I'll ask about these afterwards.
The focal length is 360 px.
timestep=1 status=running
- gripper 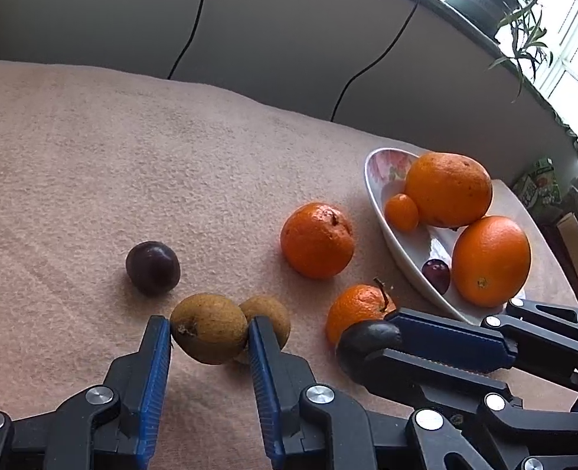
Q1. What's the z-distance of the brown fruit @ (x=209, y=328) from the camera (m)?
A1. 0.112 m

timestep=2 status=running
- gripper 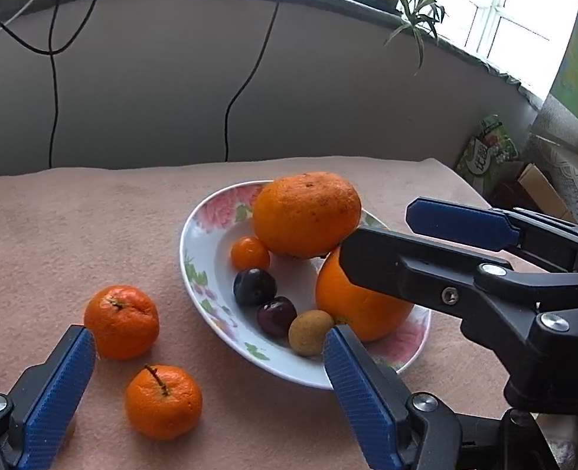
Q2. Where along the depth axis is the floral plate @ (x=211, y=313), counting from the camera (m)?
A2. 0.185 m

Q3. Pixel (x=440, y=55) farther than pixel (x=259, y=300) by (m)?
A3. 0.392 m

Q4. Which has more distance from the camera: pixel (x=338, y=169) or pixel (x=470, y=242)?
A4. pixel (x=338, y=169)

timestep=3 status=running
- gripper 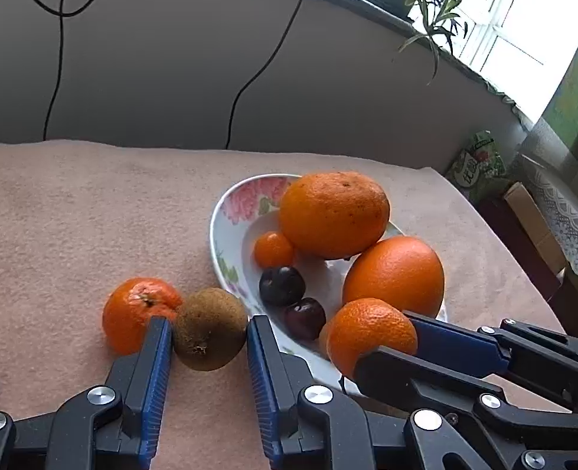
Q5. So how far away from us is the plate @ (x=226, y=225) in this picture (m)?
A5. 0.217 m

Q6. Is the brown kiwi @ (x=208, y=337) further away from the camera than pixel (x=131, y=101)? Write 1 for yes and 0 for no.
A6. 0

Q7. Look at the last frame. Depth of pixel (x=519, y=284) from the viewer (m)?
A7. 0.421 m

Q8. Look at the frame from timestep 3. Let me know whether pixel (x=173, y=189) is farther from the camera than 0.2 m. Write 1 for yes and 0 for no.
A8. 1

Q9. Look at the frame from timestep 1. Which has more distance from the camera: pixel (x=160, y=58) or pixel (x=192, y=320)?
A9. pixel (x=160, y=58)

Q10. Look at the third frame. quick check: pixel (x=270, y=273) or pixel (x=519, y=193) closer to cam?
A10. pixel (x=270, y=273)

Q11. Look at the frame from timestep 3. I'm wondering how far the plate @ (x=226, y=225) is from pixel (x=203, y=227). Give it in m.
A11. 0.035 m

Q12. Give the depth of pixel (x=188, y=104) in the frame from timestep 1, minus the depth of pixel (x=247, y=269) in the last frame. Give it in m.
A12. 0.041 m

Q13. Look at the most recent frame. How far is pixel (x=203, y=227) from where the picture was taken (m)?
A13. 0.245 m

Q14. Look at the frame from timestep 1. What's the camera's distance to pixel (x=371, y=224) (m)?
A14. 0.264 m

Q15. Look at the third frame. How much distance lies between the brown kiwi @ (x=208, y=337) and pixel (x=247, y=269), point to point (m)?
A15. 0.104 m

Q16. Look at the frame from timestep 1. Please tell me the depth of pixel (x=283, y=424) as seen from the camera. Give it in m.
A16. 0.074 m

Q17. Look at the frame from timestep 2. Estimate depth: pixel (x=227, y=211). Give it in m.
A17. 0.262 m

